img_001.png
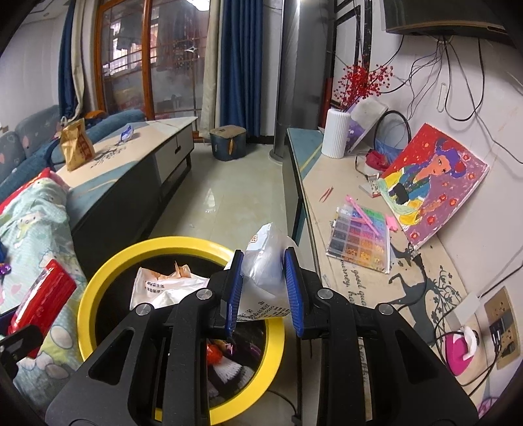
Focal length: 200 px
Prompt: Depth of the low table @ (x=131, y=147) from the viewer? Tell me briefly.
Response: The depth is 897 millimetres.

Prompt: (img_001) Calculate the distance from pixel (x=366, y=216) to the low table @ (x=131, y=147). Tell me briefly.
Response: Roughly 1124 millimetres.

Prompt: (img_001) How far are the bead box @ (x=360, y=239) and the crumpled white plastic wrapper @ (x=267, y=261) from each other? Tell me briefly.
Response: About 356 millimetres, straight-line.

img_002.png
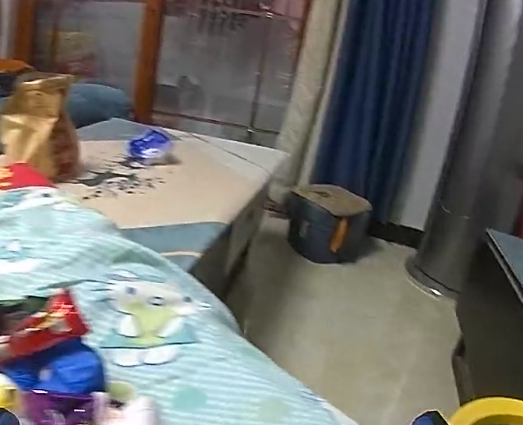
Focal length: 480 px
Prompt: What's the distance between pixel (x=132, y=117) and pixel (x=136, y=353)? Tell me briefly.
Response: About 2343 millimetres, straight-line.

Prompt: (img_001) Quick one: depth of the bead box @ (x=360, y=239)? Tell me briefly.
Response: 389 millimetres from the camera.

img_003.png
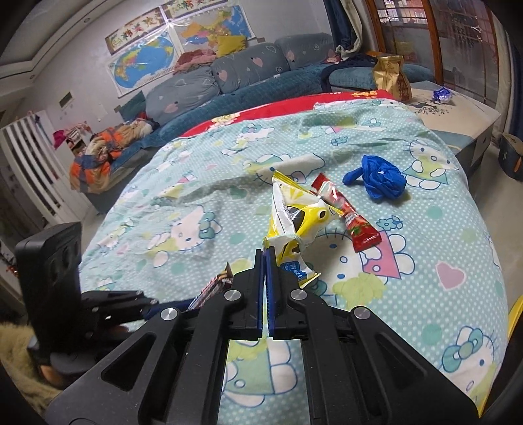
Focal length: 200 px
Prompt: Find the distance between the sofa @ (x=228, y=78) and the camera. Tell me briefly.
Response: Approximately 2095 millimetres.

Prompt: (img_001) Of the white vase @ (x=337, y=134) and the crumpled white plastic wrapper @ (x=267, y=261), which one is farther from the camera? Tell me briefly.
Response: Farther: the white vase

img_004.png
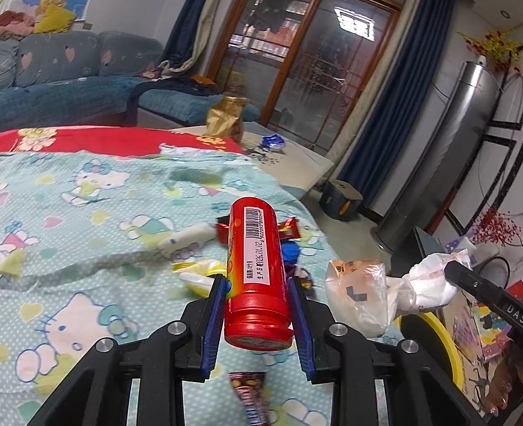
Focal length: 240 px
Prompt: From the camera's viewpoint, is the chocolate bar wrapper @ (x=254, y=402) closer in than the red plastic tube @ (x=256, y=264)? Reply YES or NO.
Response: NO

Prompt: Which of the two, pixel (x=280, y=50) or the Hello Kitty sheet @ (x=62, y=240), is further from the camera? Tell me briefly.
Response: I think pixel (x=280, y=50).

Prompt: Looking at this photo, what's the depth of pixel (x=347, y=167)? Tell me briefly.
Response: 2059 millimetres from the camera.

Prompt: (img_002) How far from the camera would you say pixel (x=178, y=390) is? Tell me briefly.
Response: Its depth is about 292 millimetres.

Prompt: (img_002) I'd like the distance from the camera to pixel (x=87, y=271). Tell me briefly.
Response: Around 383 millimetres.

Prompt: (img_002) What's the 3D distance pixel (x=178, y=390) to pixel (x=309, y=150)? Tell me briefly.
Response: Roughly 1907 millimetres.

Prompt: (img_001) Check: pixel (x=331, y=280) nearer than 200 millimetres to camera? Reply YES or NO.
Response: NO

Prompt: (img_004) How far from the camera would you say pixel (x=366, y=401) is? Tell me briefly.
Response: 44 millimetres from the camera.

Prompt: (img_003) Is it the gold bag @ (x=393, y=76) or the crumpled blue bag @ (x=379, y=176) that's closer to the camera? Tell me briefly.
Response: The closer one is the crumpled blue bag.

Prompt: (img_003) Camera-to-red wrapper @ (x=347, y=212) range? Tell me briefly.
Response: Its depth is about 196 millimetres.

